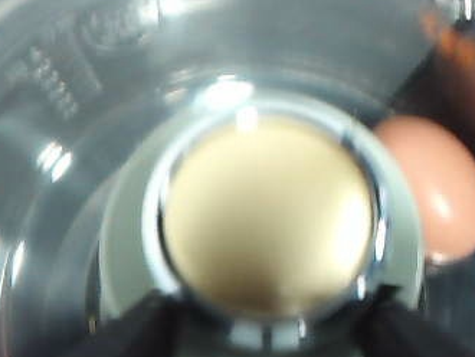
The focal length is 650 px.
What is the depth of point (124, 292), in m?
0.125
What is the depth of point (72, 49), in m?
0.213
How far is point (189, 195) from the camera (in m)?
0.112
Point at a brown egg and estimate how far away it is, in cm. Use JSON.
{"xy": [435, 190], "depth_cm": 22.3}
